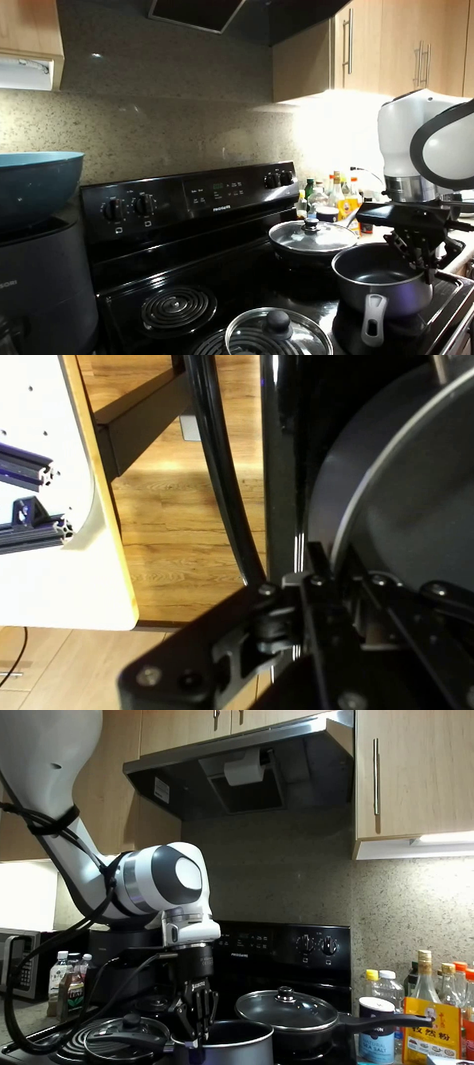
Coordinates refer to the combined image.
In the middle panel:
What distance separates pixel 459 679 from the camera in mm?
71

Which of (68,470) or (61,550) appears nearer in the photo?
(68,470)

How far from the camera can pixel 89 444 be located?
0.370 meters

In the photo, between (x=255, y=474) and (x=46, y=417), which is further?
(x=255, y=474)

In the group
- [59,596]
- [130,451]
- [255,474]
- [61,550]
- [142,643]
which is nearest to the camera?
[61,550]

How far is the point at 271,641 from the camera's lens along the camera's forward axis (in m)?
0.120

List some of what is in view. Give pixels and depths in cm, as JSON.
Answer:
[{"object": "oven handle", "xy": [221, 458], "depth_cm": 31.9}, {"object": "white board", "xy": [47, 587], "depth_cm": 47.6}]

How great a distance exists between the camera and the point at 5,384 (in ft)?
1.104

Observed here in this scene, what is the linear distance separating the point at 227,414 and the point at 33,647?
1259mm

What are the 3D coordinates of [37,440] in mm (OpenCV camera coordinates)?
(-188, -88, 361)

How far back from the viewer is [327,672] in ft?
0.245

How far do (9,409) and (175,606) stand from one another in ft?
4.411

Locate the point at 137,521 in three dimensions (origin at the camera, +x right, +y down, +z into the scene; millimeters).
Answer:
(-367, -40, 1389)

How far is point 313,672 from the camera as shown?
0.082 metres

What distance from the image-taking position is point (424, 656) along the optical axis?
0.081 metres

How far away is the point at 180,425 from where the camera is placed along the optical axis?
3.805ft

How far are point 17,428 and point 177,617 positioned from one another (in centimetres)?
138.5

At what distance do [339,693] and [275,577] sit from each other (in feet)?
0.716
